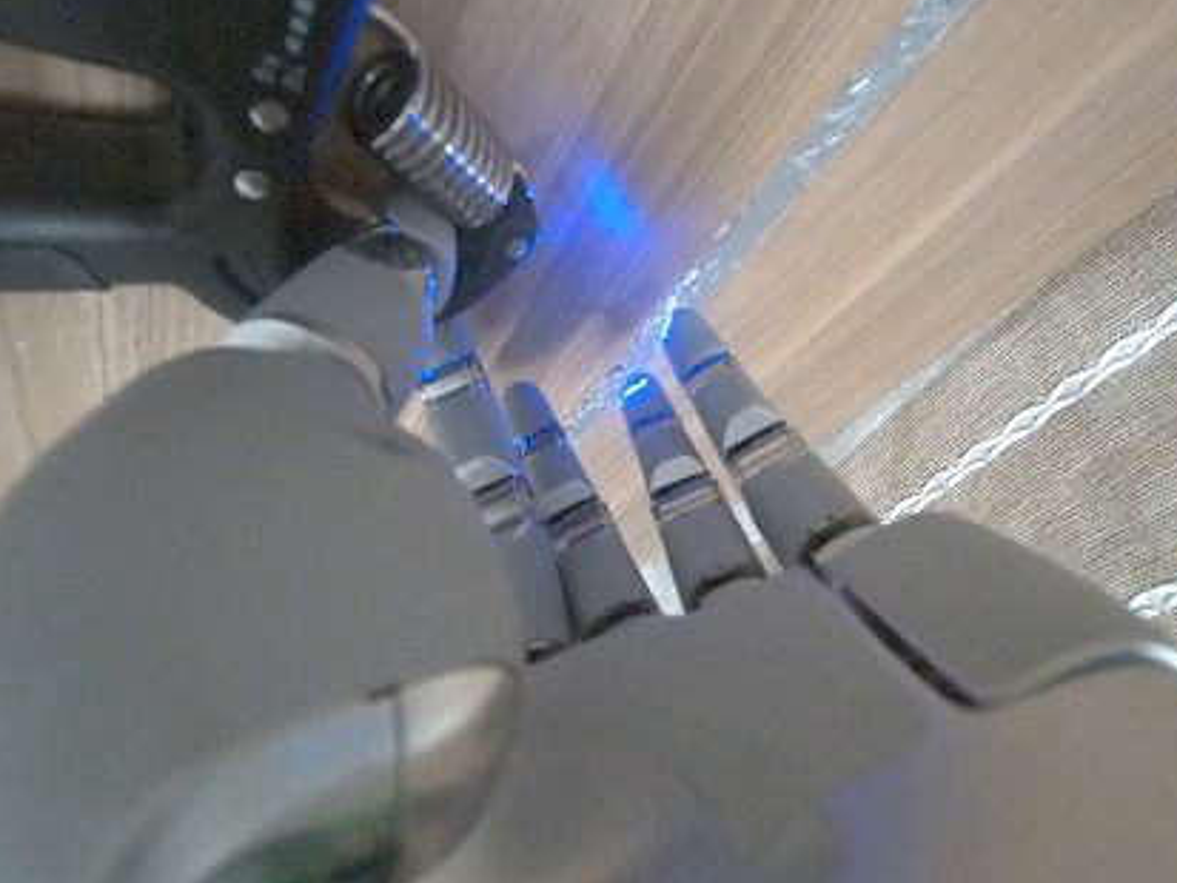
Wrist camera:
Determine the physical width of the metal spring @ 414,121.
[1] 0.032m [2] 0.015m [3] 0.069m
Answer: [2]
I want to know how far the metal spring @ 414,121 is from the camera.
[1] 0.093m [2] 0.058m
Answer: [1]
